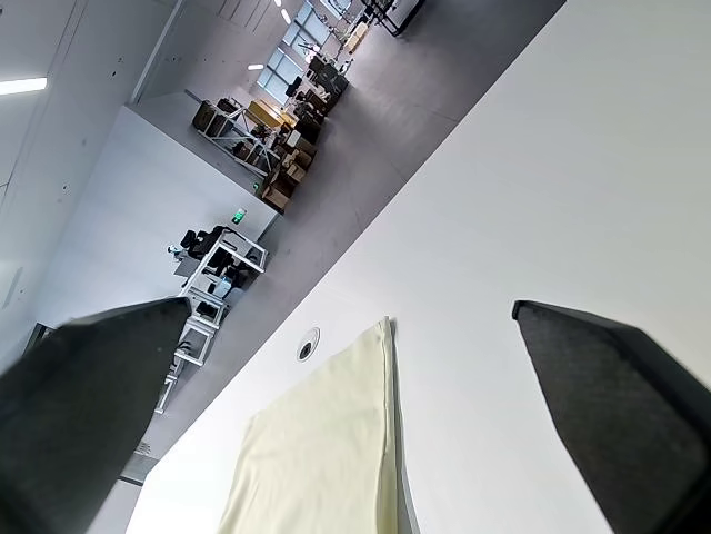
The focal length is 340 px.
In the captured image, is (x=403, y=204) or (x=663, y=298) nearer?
(x=663, y=298)

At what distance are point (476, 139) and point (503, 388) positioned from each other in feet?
1.003

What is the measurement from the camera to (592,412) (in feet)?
0.218

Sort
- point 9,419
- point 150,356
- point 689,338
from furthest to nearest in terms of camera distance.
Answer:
point 689,338 > point 150,356 > point 9,419

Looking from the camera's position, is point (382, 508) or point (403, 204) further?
point (403, 204)

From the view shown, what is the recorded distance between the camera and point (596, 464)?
0.215 feet

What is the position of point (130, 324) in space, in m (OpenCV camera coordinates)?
(-0.049, 0.008, 0.073)

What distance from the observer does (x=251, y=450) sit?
495 millimetres

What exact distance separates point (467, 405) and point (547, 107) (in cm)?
29.8

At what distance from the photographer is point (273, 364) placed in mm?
588

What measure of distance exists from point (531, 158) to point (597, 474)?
0.317m

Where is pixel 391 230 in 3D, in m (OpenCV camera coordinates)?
(0.047, -0.078, 0.470)

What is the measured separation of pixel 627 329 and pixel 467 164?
0.371 m

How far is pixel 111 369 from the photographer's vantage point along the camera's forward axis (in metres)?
0.066

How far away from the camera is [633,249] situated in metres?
0.205

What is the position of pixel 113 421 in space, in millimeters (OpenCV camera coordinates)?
(-48, 26, 66)

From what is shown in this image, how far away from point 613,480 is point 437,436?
0.202 meters

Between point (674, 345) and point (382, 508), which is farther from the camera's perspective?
point (382, 508)

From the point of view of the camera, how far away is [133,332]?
0.074 m

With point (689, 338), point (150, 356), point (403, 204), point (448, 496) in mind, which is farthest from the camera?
point (403, 204)

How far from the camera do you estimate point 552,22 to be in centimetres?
39.5

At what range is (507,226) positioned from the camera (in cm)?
29.7

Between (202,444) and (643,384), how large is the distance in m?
0.801
